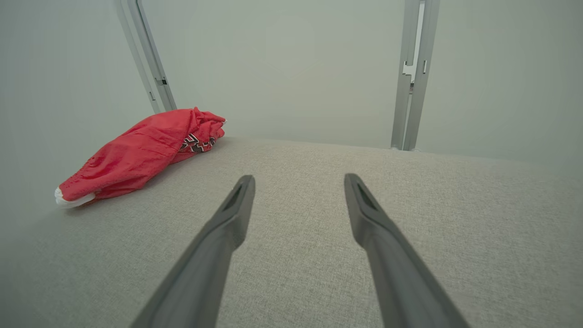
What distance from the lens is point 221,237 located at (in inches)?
2.97

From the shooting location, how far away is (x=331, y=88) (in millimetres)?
740

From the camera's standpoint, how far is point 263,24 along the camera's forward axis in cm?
73.2

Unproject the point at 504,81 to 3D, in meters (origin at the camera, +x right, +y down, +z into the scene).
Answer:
(0.541, -0.210, 0.549)

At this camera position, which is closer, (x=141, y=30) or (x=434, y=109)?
(x=434, y=109)

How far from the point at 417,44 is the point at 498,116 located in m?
0.29

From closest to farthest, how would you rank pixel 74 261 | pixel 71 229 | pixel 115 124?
pixel 74 261 < pixel 71 229 < pixel 115 124

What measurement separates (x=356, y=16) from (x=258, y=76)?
377mm

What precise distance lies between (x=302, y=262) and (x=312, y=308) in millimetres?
47

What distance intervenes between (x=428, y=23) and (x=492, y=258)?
23.35 inches

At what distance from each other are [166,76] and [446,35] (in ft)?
3.49

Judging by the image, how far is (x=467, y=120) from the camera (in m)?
0.62

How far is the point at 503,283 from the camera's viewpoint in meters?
0.20

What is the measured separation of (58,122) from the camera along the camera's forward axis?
2.136 ft

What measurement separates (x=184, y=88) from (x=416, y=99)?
36.38 inches

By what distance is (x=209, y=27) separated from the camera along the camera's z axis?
0.81m

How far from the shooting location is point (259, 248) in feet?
0.87

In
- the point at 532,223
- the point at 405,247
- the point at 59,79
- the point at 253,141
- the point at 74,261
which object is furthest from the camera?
the point at 59,79

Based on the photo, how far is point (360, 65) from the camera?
0.67 m

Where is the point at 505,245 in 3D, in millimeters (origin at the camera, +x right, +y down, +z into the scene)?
(225, 86, 228)

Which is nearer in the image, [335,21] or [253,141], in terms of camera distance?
[253,141]

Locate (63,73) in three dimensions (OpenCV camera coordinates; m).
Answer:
(-0.700, -0.276, 0.650)
